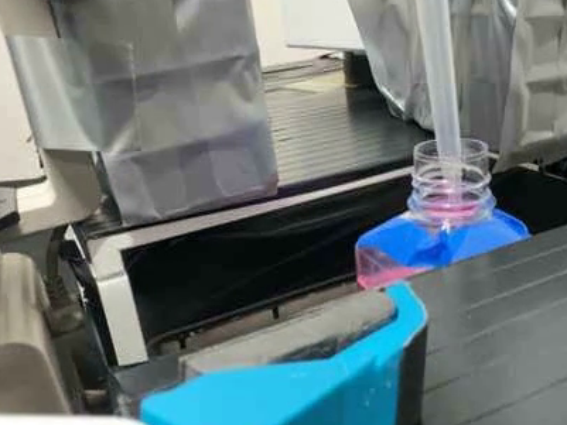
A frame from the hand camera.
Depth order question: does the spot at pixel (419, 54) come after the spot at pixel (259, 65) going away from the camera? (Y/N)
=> Y
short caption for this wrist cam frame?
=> Open bottle with a tube in its neck
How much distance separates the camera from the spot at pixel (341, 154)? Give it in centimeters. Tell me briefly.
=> The distance between the lens and the spot at pixel (341, 154) is 40.5 cm.
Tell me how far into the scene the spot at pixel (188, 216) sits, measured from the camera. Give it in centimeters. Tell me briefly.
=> The spot at pixel (188, 216) lies at roughly 33.5 cm from the camera.
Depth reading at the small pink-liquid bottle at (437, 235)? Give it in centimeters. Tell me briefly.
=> The small pink-liquid bottle at (437, 235) sits 26.4 cm from the camera.
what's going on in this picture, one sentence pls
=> A clear open bottle with pink liquid and a blue patch on it has a translucent tube in its neck, with a bright blue gripper-like part in the foreground and grey sheeting hanging behind.
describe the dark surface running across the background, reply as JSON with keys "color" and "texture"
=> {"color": "black", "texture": "ridged with parallel lines"}
